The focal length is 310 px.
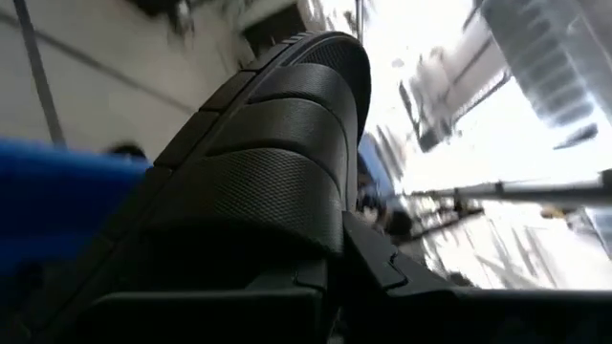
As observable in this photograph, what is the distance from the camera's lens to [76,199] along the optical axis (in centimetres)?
32.9

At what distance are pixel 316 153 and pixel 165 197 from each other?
4.7cm

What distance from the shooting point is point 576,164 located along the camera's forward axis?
203.5cm

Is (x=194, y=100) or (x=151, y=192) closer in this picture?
(x=151, y=192)

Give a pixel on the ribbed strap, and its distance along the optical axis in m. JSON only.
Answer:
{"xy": [257, 182], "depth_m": 0.083}

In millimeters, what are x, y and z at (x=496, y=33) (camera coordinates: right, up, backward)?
(1364, 1017, -2214)

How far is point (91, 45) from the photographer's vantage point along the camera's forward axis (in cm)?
206.2

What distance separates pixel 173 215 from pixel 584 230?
3.69 meters

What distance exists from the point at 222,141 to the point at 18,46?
2.18 m

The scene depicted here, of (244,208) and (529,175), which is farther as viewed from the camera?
(529,175)

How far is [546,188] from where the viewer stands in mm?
1846

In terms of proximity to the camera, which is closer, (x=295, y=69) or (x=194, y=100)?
(x=295, y=69)

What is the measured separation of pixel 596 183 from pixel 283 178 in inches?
76.19

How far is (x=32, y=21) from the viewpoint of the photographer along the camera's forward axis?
5.564 ft

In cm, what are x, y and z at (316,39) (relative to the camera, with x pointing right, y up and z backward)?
(0.4, 6.7, -15.3)

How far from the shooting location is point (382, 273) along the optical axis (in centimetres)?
6.4

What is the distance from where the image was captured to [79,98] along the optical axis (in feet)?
5.91

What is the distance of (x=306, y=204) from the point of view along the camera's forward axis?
0.274ft
